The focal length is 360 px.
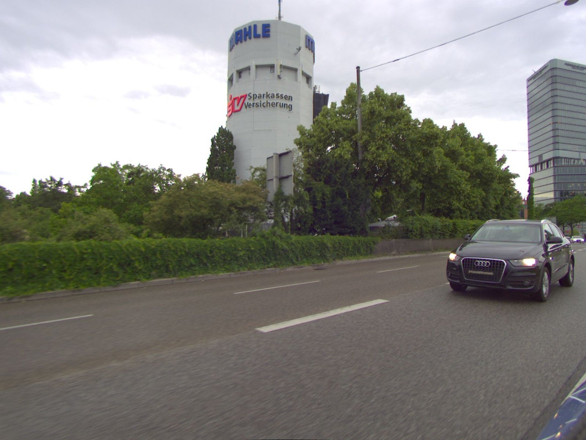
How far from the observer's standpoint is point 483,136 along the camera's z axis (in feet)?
152

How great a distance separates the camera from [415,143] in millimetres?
23174

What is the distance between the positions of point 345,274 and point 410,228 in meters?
13.8

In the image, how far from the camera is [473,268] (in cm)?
738

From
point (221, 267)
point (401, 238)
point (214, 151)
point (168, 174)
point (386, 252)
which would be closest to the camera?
point (221, 267)

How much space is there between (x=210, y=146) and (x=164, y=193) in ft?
144

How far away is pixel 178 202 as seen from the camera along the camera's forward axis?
1431 centimetres

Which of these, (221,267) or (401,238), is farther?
(401,238)

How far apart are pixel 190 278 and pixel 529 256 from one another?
880cm

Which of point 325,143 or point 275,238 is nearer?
point 275,238

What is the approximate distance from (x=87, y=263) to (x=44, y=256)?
976 mm

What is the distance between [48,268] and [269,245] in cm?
718

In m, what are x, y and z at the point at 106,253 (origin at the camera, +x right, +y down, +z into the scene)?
(-5.20, 0.89, 10.08)

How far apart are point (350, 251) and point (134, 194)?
35.1 meters

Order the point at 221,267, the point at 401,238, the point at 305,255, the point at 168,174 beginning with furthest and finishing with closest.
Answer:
the point at 168,174, the point at 401,238, the point at 305,255, the point at 221,267

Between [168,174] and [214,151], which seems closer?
[168,174]

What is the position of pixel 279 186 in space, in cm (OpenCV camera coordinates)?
(-60, -141, 1597)

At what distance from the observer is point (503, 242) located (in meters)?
7.57

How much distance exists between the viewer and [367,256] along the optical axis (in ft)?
58.6

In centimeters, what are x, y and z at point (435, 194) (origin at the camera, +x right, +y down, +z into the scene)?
(1184, -202, 3045)

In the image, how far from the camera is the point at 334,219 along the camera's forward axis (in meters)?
18.7

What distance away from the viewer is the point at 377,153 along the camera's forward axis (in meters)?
21.0

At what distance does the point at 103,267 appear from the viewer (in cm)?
999
